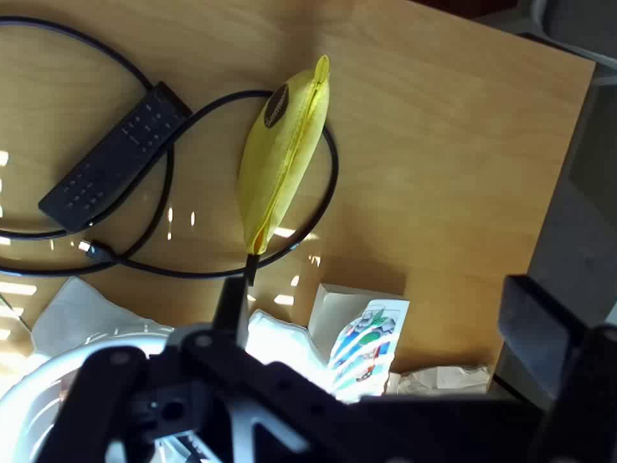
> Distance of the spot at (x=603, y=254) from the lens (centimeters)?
117.6 cm
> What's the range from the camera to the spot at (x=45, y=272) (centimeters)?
50.6 cm
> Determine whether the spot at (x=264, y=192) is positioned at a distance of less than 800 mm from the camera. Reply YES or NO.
YES
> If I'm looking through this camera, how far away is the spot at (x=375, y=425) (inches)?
3.1 in
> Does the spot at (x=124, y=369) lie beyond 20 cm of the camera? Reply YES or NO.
NO
